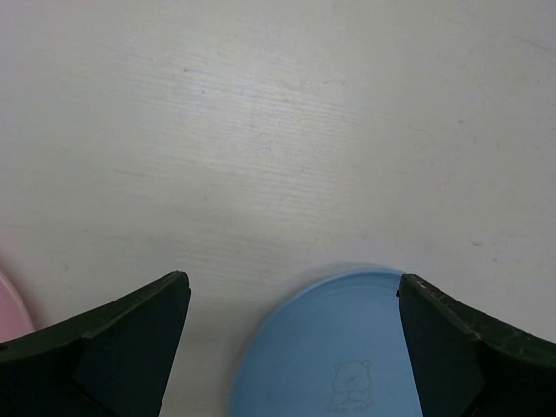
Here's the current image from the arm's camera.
**how far do I still have to push forward to be even with the pink plate @ (16, 323)**
Roughly 2.2 cm ahead of the tips.

**From the jaws, how far left or right is the pink plate @ (16, 323)?**
16.9 cm left, approximately.

